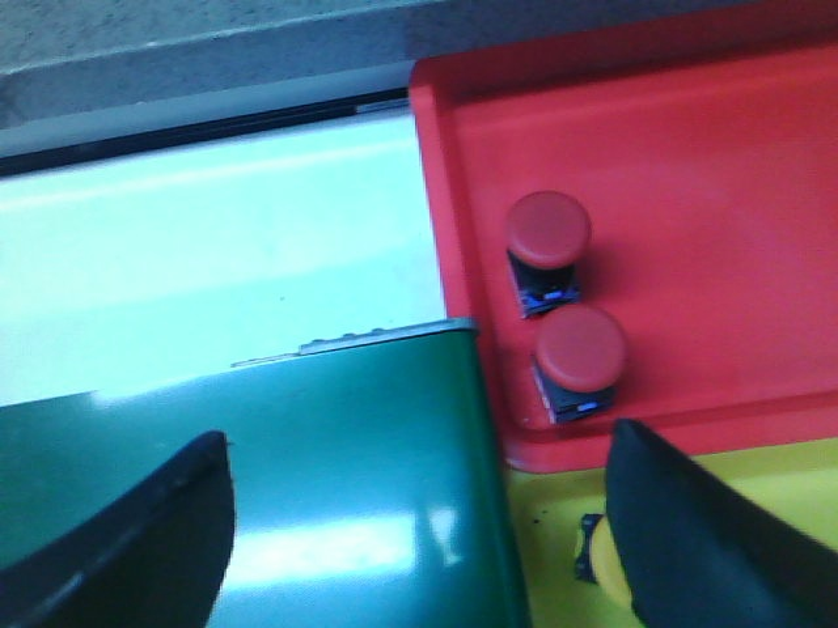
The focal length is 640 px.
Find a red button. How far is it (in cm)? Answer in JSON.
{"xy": [580, 343], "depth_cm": 26.4}
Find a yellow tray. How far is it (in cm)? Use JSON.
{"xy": [790, 478], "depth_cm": 30.7}
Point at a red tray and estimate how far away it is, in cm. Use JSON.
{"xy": [699, 157], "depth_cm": 37.4}
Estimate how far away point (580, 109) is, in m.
0.39
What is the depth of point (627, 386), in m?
0.33
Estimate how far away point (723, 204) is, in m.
0.36
